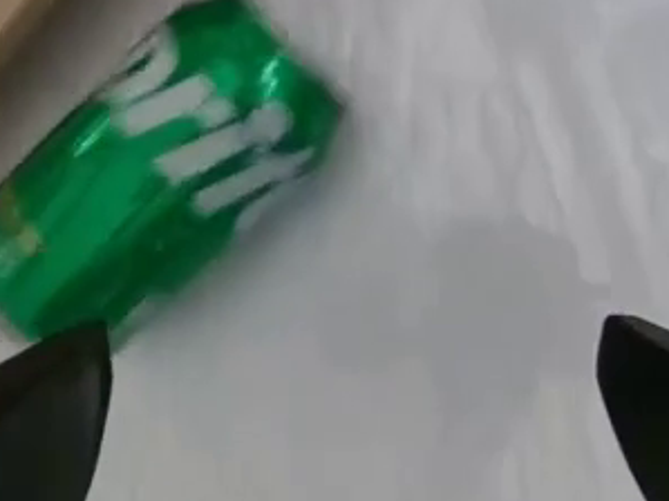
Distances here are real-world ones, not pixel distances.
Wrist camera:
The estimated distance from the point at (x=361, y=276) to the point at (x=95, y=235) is 10 centimeters.
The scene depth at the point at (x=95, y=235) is 20 centimeters.
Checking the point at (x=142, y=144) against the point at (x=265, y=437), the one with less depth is the point at (x=142, y=144).
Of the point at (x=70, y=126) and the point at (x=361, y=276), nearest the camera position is the point at (x=70, y=126).
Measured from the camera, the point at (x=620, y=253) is 24 centimeters away.
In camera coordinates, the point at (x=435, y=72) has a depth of 25 centimeters.
